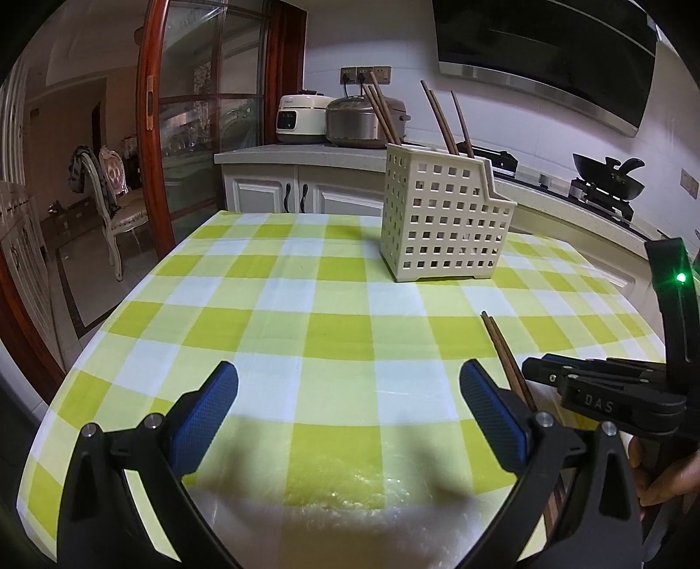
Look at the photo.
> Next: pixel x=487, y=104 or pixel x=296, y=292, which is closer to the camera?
pixel x=296, y=292
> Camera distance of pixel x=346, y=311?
approx. 258 mm
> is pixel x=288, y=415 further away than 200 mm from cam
no
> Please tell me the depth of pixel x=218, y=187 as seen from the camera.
approx. 1126 mm
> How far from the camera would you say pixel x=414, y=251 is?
approx. 284 mm
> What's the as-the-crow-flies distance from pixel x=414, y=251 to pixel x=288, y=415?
approx. 206 mm
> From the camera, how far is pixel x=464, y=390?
approx. 109 mm
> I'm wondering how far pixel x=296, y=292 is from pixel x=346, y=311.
approx. 60 mm
